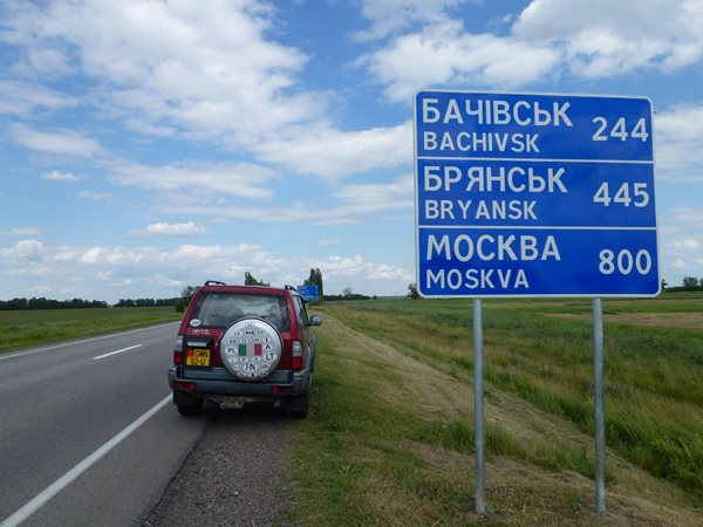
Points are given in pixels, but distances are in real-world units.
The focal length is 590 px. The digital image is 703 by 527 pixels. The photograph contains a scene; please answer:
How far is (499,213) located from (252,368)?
12.2 ft

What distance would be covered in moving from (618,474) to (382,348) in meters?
15.0

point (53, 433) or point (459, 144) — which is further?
point (53, 433)

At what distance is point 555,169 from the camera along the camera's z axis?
4.96m

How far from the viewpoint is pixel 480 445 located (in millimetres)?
4562

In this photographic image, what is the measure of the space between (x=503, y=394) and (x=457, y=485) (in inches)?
364

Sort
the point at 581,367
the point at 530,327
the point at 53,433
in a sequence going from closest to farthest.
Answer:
the point at 53,433 → the point at 581,367 → the point at 530,327

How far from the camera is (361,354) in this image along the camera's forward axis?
1705 cm

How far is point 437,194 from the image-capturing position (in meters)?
4.86

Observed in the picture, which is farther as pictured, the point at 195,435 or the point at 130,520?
the point at 195,435

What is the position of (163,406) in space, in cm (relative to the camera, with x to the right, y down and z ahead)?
(-282, 216, 891)

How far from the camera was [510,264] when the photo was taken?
16.0ft

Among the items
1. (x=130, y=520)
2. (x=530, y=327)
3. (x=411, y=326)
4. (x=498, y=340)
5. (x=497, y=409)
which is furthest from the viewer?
(x=411, y=326)

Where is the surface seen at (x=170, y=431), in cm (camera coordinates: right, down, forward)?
(-224, 208, 735)

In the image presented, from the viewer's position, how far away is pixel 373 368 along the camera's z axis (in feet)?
45.4

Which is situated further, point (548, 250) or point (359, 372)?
point (359, 372)

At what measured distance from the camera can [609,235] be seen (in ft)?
16.2

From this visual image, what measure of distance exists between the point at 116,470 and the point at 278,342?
2.30 m

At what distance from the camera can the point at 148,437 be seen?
701 cm

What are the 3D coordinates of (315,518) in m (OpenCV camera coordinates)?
(-0.27, 1.90, 4.41)

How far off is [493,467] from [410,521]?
197 cm

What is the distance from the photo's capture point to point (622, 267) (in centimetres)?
491

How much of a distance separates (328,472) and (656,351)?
21.9 meters
